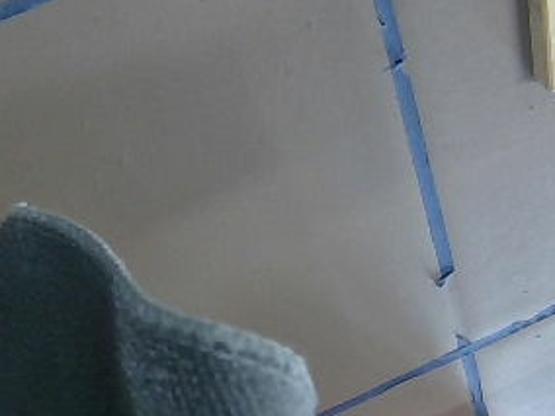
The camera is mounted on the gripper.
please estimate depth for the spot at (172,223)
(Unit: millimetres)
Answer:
537 millimeters
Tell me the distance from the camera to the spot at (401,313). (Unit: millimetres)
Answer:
652 millimeters
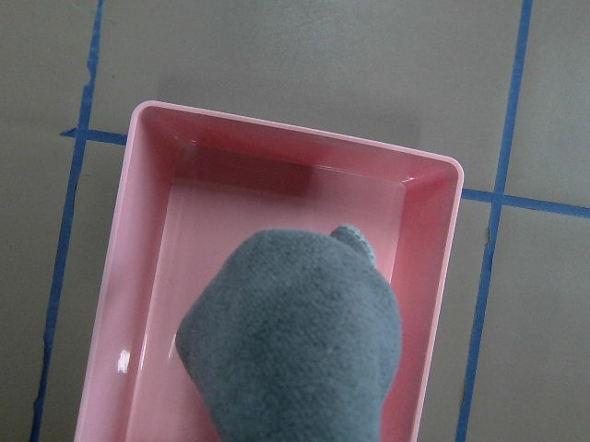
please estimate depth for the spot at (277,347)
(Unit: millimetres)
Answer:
147 millimeters
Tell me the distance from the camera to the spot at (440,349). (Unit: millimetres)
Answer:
419 millimeters
